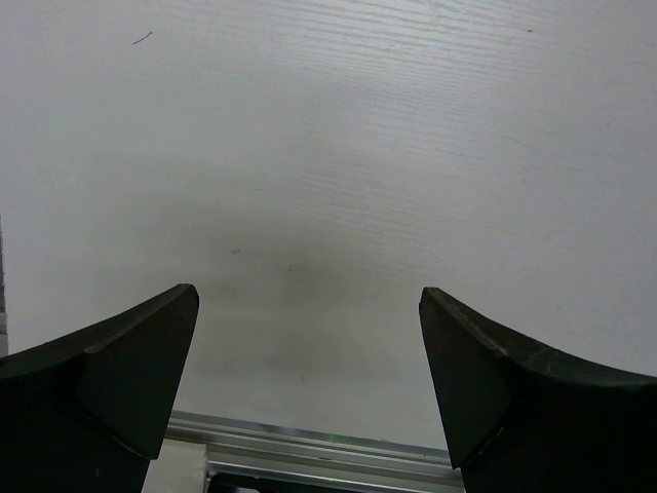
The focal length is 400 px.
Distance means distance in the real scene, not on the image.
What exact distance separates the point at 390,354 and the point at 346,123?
0.535 feet

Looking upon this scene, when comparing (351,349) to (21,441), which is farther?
(351,349)

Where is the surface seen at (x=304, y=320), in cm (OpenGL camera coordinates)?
(-1.1, -5.0, -28.4)

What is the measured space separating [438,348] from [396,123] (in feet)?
0.526

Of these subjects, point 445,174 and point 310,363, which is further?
point 310,363

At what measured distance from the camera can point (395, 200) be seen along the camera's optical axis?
25.8 centimetres

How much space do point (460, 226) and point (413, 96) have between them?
8.8 centimetres

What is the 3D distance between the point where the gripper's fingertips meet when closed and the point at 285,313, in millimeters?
137

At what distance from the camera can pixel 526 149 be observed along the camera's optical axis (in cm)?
24.8

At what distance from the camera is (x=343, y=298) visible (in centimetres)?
27.9

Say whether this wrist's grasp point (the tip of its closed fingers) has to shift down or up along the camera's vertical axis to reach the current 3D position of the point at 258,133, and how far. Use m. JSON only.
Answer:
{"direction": "up", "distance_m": 0.089}

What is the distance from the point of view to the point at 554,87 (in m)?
0.237

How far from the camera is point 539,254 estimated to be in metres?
0.268

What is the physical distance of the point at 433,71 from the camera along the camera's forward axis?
0.235 metres

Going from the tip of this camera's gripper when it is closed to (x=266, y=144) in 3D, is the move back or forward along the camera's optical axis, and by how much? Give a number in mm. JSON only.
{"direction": "forward", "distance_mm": 99}

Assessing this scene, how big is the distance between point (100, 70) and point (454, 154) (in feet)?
0.721

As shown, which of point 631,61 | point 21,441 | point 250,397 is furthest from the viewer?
point 250,397

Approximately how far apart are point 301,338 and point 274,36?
0.640 feet

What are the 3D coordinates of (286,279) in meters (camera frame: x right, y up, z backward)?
(-0.023, -0.020, -0.275)

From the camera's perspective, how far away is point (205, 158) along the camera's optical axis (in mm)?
252

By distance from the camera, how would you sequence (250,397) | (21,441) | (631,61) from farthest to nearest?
(250,397)
(631,61)
(21,441)

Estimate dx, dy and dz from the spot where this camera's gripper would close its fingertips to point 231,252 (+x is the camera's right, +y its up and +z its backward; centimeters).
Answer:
(-5.4, 1.6, -12.0)

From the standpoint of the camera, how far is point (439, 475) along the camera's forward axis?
32.6 cm

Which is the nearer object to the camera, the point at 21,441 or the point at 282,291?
the point at 21,441

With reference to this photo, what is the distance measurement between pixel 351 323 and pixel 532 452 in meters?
0.215

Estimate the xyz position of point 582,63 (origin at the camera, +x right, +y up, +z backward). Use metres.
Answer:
(0.153, 0.109, -0.232)

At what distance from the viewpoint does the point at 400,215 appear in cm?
26.1
